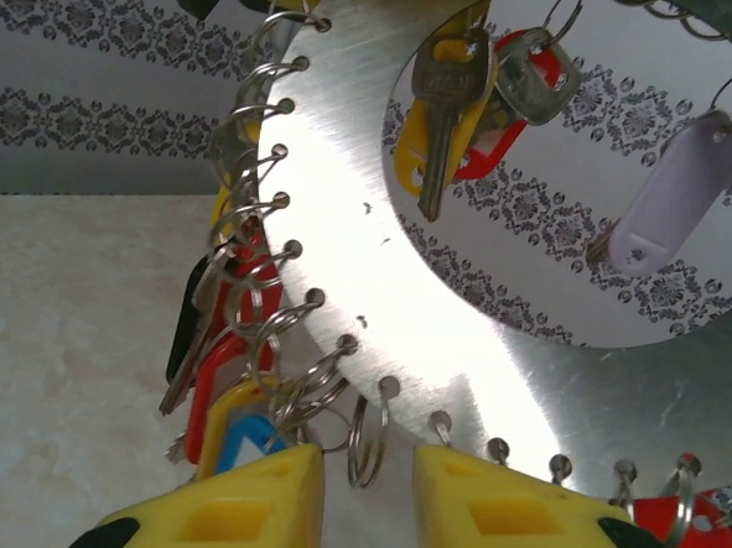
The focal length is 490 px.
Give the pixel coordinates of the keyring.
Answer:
(343, 230)

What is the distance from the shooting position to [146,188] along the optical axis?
0.746 m

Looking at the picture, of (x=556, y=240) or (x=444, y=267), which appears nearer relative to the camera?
(x=556, y=240)

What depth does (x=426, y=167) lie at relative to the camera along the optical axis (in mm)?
152

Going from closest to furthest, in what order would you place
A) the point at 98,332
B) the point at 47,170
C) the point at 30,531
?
the point at 30,531 < the point at 98,332 < the point at 47,170

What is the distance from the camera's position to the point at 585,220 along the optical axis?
55.0 centimetres

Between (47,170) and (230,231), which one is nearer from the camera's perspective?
(230,231)

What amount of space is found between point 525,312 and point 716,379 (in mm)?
528

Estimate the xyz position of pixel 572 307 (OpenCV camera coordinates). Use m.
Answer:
(0.242, 0.039, 0.568)

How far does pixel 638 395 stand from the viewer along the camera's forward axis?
92mm

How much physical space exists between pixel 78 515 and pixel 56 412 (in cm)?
8.7

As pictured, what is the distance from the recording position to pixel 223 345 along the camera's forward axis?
118 mm

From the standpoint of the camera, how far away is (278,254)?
0.103 metres

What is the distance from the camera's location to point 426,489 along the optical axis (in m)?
0.075

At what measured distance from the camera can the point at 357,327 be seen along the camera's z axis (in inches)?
3.95

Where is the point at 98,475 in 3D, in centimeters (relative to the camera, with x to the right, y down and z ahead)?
(-18.1, 13.7, 32.5)

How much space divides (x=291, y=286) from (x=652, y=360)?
73 mm

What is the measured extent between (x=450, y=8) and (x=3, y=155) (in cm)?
67.2
